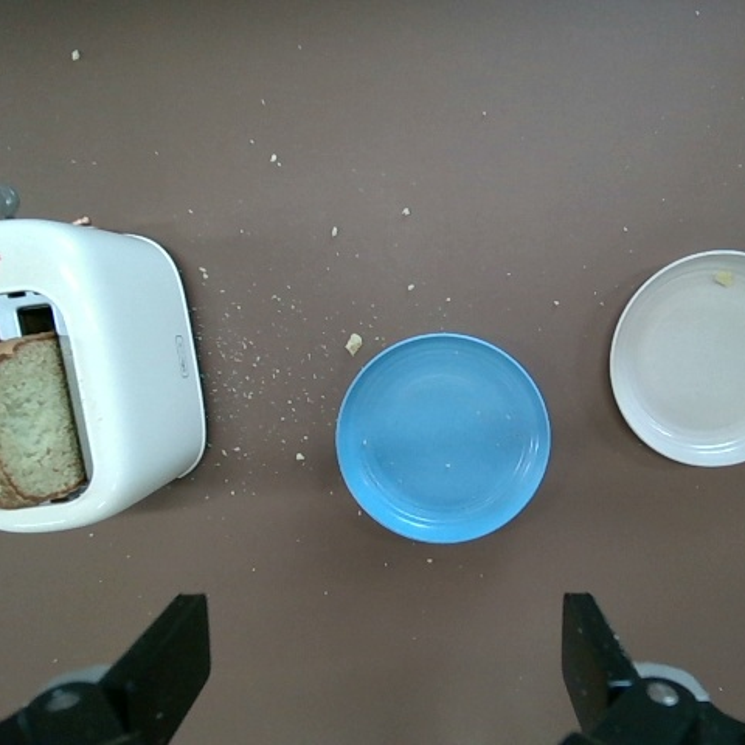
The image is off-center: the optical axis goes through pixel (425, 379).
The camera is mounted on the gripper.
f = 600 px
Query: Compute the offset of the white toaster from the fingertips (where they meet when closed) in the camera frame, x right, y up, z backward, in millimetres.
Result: [-275, 131, -241]
